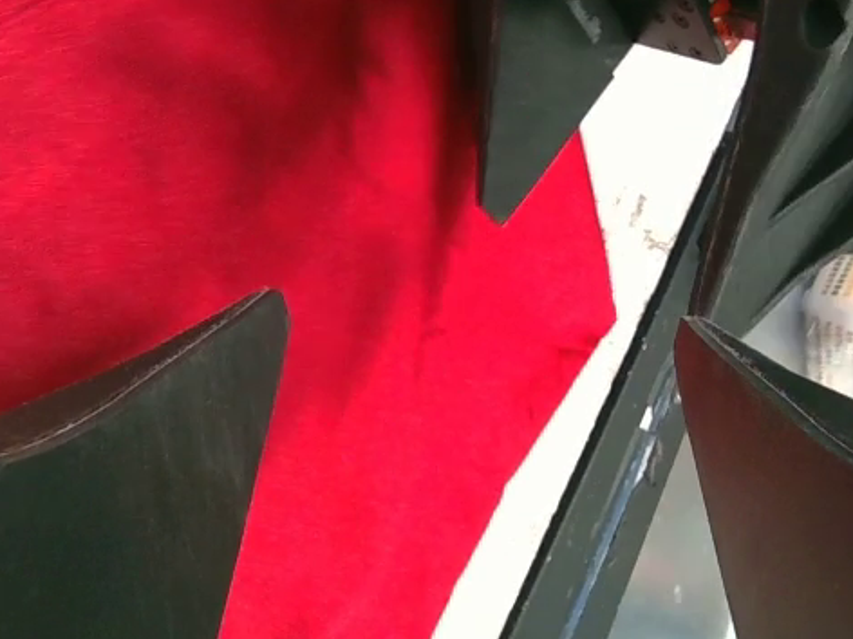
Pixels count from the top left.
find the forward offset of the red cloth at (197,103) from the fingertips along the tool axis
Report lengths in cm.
~4.7 centimetres
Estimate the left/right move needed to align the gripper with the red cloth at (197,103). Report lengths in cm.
6.4 centimetres to the left
